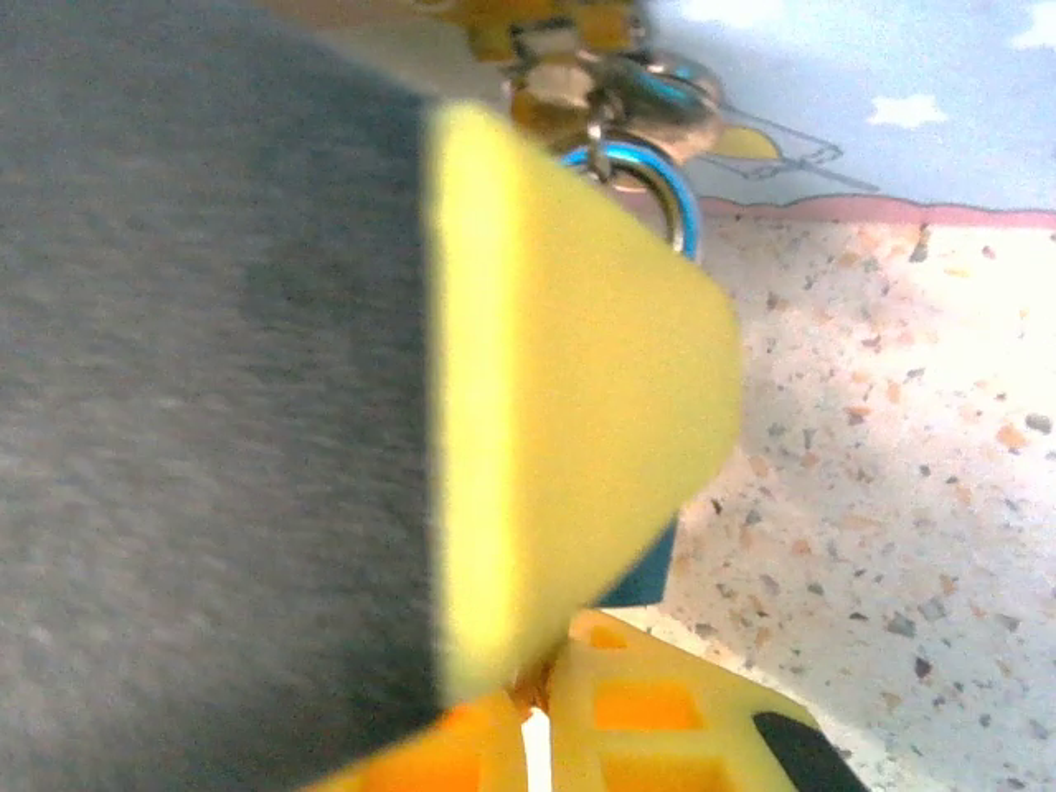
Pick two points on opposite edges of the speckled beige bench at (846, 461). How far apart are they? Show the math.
Actual span: about 7.4 cm
Opposite edges: (846, 223), (846, 748)
Span in the image = 748 - 223 = 525 px
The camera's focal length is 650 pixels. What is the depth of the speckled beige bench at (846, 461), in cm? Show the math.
Distance from the camera = focal length * actual span / span in the image = 650 * 7.4 / 525 = 9.2 cm
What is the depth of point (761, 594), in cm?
9.5
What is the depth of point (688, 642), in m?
0.100
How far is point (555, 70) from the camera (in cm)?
6.4
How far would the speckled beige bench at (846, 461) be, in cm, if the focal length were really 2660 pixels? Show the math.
Distance from the camera = focal length * actual span / span in the image = 2660 * 7.4 / 525 = 37.5 cm
